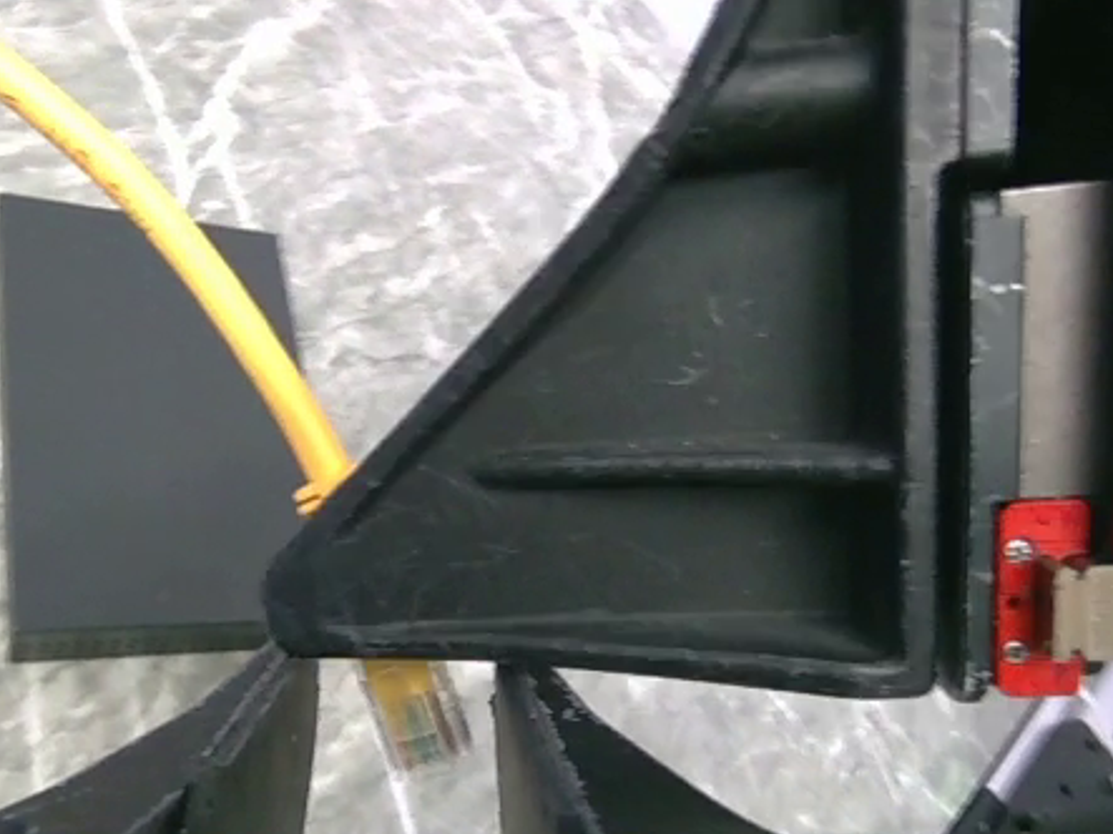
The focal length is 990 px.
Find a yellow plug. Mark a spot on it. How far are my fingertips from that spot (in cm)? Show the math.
Where the fingertips would meet: at (404, 653), depth ≈ 14.9 cm
Yellow plug: at (415, 704), depth ≈ 13.5 cm
Ahead = object depth - fingertip depth = 13.5 - 14.9 = -1.4 cm
Right of the fingertips ≈ 0.2 cm
Down from the fingertips ≈ 0.5 cm
Distance = √(ahead² + right² + down²) = √((-1.4)² + 0.2² + 0.5²) = 1.5 cm
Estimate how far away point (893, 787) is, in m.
0.417
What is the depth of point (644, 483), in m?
0.115
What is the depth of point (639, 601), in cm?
11.9
